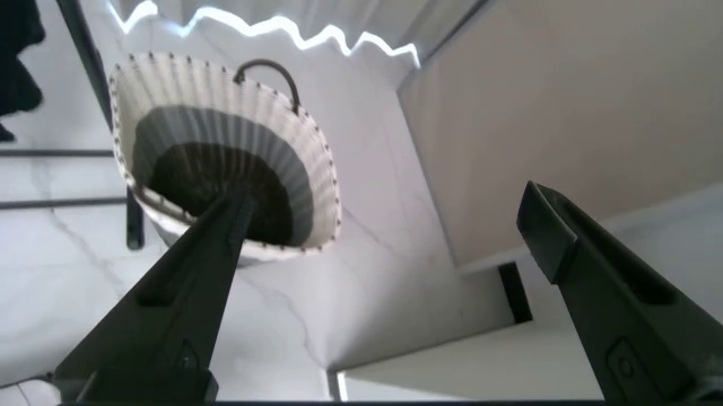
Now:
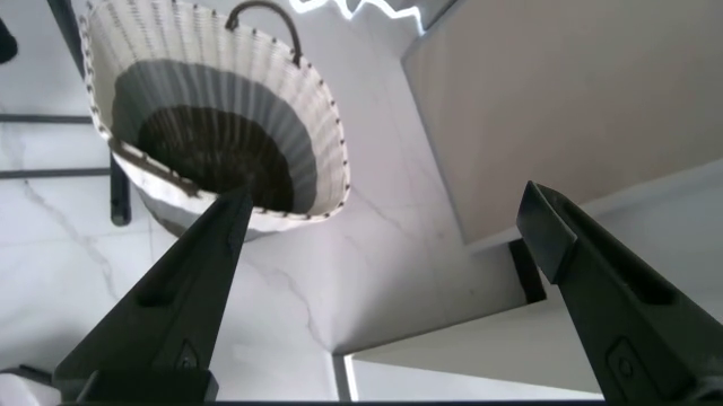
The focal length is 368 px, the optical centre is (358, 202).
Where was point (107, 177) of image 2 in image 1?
[124, 206]
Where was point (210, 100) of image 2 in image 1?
[219, 138]
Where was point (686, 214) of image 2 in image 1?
[652, 246]
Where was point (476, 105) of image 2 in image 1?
[465, 137]
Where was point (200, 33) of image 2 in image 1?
[211, 85]
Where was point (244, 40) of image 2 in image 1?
[249, 91]
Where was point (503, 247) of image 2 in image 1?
[492, 270]
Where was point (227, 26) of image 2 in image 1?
[235, 80]
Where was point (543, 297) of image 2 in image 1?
[530, 318]
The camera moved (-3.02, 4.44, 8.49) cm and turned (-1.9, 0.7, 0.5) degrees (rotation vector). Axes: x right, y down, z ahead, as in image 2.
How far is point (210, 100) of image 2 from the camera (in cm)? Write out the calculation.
Match in image 1: (219, 138)
Lens distortion: small
Corrected for the turn = (219, 138) rotated by (1.9, -0.7, -0.5) degrees = (212, 126)
Disparity in y = 126 - 100 = 26 px
Pixels from centre = 126 - 202 = -76 px
Depth = (focal length · move down - pixels from centre · move ahead) / disparity = (368 · 4.44 - (-76) · 8.49) / 26 = (1633.92 - (-645.24)) / 26 = 2279.16 / 26 = 87.7 cm
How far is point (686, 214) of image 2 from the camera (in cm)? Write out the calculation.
Match in image 1: (652, 246)
Lens distortion: small
Corrected for the turn = (652, 246) rotated by (1.9, -0.7, -0.5) degrees = (644, 231)
Disparity in x = 644 - 686 = -42 px
Pixels from centre = 644 - 358 = 286 px
Depth = (focal length · move right - pixels from centre · move ahead) / disparity = (368 · (-3.02) - 286 · 8.49) / (-42) = (-1111.36 - 2428.14) / (-42) = -3539.5 / (-42) = 84.3 cm
